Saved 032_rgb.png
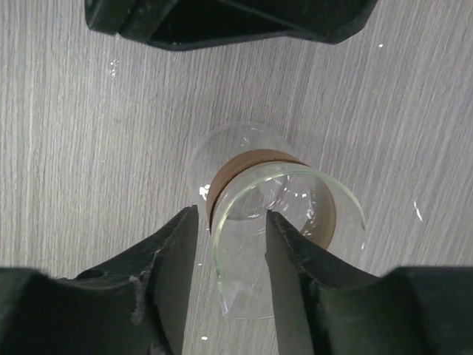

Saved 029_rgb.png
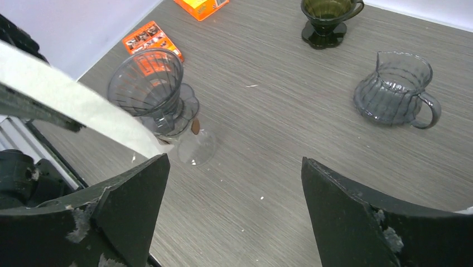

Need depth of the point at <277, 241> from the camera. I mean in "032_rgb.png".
Its depth is about 0.111 metres.
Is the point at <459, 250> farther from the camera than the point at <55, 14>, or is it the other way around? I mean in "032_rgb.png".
The farther one is the point at <459, 250>.
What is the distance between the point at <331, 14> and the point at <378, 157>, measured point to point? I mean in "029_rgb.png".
The distance is about 0.323 metres.
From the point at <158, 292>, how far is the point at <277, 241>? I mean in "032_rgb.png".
My estimate is 0.049 metres.
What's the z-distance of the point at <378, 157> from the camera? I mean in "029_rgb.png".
It's about 0.409 metres away.
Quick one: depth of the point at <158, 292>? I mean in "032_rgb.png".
Around 0.074 metres.
